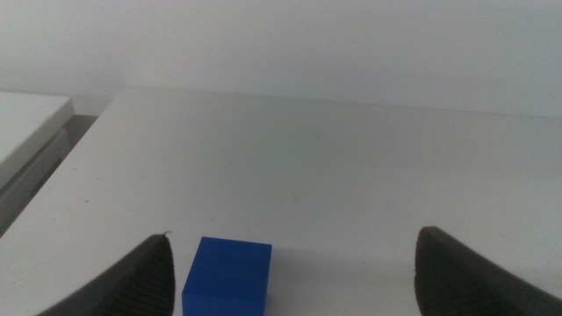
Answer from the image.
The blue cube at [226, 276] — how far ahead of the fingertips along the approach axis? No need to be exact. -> 11 cm
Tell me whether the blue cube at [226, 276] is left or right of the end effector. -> left
